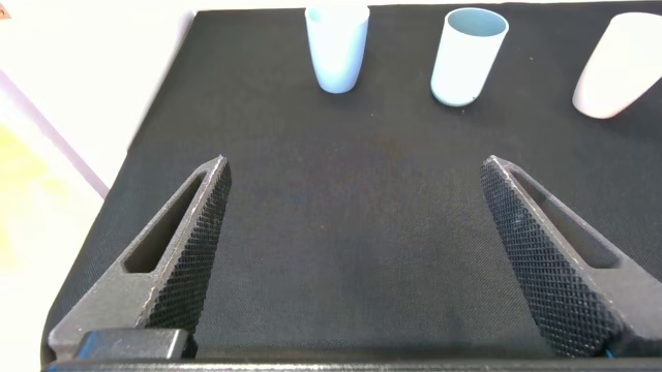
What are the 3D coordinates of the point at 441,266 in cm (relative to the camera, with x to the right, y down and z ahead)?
(10.7, 7.5, 30.5)

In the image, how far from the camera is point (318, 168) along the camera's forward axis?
0.385 meters

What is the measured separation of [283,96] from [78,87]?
0.787 feet

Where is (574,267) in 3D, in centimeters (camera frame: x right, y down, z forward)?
(5.8, 1.9, 7.7)

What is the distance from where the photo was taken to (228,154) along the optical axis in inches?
15.93

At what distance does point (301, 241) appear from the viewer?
327 mm

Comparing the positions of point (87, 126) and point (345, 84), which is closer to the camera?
point (87, 126)

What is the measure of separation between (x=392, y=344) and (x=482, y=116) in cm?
31.2

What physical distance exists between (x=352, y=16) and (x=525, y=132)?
265mm

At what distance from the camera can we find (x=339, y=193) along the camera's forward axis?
362 millimetres

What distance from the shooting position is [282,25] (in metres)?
0.613

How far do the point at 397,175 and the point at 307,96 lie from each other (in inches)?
7.23

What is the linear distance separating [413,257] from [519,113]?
0.264 meters

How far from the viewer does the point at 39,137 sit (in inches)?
14.10

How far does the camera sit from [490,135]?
1.343ft

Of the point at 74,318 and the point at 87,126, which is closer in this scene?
the point at 74,318

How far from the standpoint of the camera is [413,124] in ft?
1.403

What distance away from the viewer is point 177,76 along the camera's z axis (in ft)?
1.700

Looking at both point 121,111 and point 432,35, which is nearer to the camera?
point 121,111

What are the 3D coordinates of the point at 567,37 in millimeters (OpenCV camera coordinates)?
(389, -236, 530)

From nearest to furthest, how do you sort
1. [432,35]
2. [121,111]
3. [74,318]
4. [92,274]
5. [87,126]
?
1. [74,318]
2. [92,274]
3. [87,126]
4. [121,111]
5. [432,35]

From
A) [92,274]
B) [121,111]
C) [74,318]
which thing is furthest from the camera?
[121,111]
